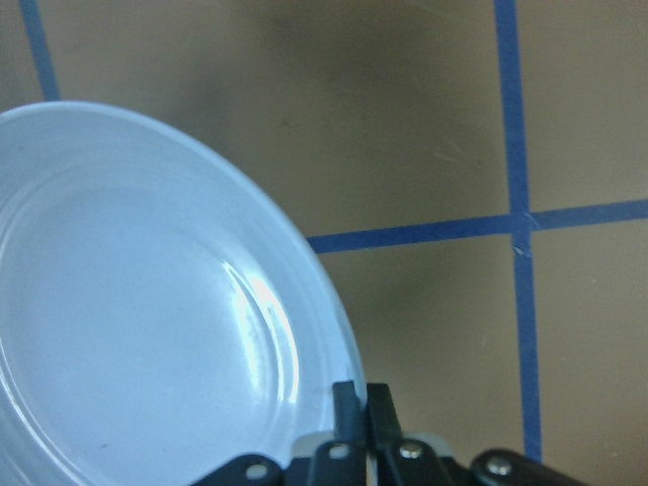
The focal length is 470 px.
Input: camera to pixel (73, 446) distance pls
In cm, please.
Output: Approximately 20.2 centimetres.
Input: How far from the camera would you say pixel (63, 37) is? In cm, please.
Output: Somewhere near 24.4 centimetres.
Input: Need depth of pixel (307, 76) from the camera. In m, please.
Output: 0.236 metres, roughly.
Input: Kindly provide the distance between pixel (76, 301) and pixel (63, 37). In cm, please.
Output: Around 14.5 centimetres.
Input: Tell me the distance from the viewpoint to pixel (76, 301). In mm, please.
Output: Estimated at 193 millimetres.
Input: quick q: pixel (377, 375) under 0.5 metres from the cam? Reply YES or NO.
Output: YES
